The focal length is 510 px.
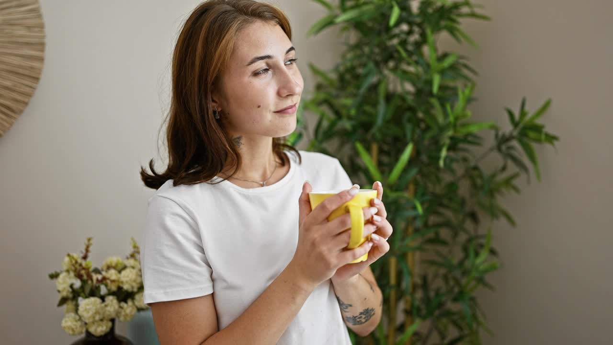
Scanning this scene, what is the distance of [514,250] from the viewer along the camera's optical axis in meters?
2.00

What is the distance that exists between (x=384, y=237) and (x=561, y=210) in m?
1.22

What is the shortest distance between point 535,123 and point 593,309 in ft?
2.17

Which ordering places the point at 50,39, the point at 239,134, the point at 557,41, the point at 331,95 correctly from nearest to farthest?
1. the point at 239,134
2. the point at 50,39
3. the point at 557,41
4. the point at 331,95

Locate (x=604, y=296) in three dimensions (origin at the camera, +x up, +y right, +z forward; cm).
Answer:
(-41, 99, 169)

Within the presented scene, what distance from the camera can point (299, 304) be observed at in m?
0.87

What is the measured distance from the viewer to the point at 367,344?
210 cm

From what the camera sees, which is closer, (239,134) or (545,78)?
(239,134)

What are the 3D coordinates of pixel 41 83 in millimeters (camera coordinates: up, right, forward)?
(266, -788, 1506)

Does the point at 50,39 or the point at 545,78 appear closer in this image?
the point at 50,39

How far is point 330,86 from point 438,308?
101 cm

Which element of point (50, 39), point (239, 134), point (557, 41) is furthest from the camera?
point (557, 41)

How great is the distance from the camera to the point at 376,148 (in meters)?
2.03

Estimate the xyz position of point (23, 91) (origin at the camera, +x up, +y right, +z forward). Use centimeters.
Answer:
(23, -82, 146)

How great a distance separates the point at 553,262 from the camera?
6.09ft

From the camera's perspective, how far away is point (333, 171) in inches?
45.6

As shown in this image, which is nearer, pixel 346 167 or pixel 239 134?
pixel 239 134

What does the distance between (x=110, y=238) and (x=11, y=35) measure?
68 centimetres

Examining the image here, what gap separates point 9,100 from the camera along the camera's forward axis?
1.44 m

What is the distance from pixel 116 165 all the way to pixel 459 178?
49.3 inches

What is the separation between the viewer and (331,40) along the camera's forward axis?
2240mm

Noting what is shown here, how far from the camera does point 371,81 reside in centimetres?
187

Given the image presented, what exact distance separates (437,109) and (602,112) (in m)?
0.53
